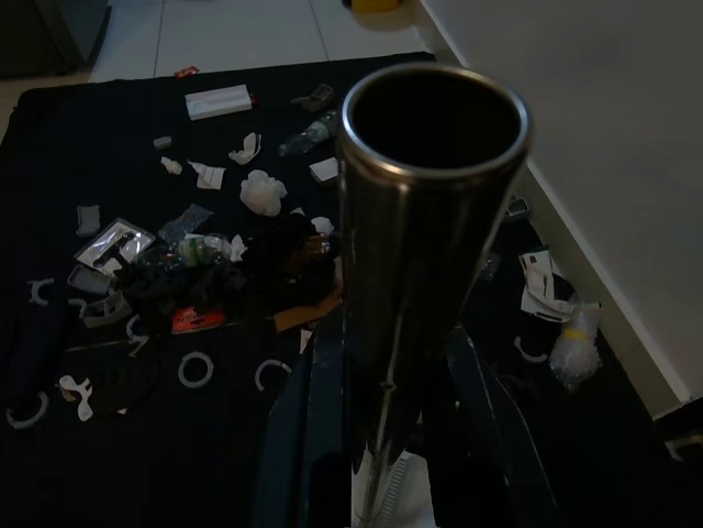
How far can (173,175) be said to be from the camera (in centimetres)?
107.0

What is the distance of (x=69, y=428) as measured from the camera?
2.374ft

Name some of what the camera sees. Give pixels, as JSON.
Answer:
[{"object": "steel tube", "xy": [422, 231]}]

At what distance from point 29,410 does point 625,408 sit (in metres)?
0.996

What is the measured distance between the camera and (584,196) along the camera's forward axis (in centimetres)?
82.9

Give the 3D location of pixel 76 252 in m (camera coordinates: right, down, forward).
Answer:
(-0.585, -0.021, 0.930)

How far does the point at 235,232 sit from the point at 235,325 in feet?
0.752

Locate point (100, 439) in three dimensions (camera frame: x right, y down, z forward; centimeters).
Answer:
(-41.0, 28.6, 71.3)

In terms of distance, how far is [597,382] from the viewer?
0.759 metres

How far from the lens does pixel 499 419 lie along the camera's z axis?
0.068 metres

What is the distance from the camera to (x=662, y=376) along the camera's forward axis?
69.1cm

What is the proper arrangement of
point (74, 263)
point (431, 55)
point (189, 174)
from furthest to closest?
point (431, 55)
point (189, 174)
point (74, 263)

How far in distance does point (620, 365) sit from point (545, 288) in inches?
7.19

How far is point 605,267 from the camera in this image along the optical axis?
800 millimetres

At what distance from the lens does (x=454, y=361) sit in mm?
74

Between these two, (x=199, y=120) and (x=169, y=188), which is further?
(x=199, y=120)

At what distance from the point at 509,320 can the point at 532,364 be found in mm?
91

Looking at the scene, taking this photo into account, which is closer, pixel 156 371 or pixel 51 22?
pixel 156 371
